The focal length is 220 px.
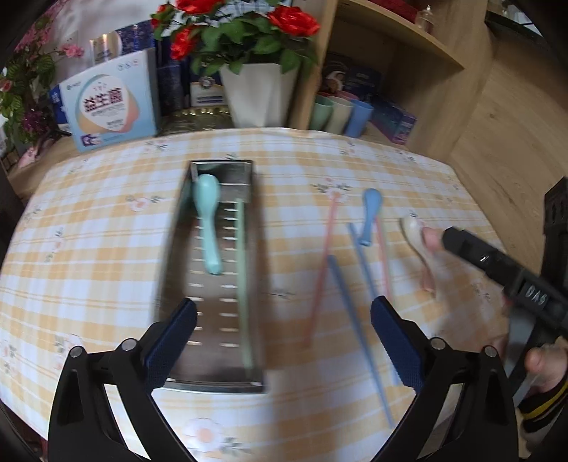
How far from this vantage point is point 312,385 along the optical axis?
0.577ft

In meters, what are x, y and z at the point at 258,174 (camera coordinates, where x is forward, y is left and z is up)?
(0.352, 0.039, 0.103)

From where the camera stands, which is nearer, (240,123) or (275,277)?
(275,277)

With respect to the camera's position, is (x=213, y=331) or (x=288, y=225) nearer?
(x=213, y=331)

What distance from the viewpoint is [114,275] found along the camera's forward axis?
20.5 cm

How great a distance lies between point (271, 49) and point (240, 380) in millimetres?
442

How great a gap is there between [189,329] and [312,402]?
6.08 inches

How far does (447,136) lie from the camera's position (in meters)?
0.492

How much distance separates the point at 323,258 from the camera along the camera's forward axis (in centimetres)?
26.9

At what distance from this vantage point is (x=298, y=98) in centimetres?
41.4

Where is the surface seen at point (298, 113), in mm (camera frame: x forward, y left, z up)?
(431, -36, 272)

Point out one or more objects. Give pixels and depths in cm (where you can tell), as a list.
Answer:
- tabletop [107,248]: 22.3 cm
- green chopstick [243,277]
- mint spoon [209,220]: 25.6 cm
- steel tray [178,284]: 21.5 cm

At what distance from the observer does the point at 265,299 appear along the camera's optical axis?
0.741 feet

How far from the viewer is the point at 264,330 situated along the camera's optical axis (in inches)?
8.08

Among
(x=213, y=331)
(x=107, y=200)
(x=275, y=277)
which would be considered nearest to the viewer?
(x=213, y=331)

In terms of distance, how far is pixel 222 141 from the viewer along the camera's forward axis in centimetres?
40.2

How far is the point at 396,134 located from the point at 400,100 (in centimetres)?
16.4

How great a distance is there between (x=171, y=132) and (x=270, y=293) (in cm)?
48.0
